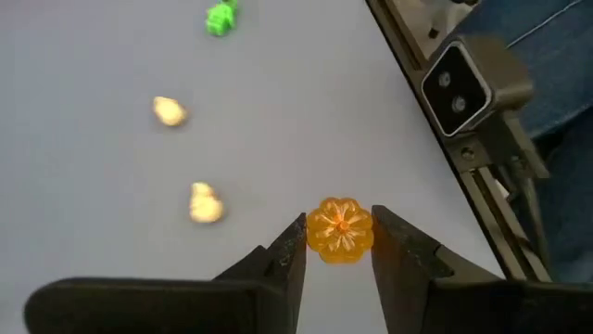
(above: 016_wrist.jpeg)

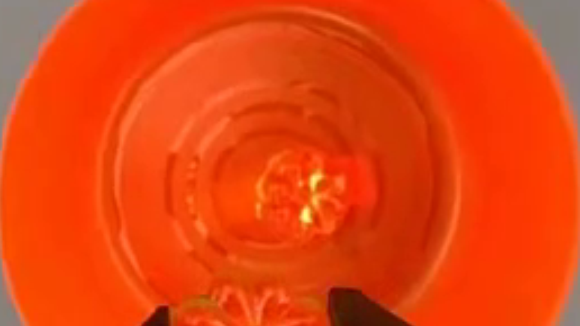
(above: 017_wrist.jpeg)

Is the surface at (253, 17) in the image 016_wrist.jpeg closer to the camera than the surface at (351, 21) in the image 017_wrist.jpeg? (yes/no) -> No.
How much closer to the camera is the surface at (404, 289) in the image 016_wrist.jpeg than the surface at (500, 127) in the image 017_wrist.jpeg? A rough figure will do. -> 4 inches.
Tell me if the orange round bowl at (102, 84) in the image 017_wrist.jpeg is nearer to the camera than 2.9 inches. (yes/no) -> No.
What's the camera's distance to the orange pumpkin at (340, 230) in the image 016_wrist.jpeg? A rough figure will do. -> 4 inches.
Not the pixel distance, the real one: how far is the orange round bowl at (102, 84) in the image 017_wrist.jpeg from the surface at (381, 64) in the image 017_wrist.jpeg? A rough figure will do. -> 3 inches.
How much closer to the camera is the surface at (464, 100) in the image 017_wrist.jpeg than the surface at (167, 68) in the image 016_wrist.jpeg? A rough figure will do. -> 2 inches.
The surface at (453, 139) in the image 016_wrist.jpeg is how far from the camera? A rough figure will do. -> 7 inches.
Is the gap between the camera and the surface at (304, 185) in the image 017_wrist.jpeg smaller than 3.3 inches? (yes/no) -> No.
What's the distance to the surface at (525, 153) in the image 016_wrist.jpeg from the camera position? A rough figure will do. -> 6 inches.
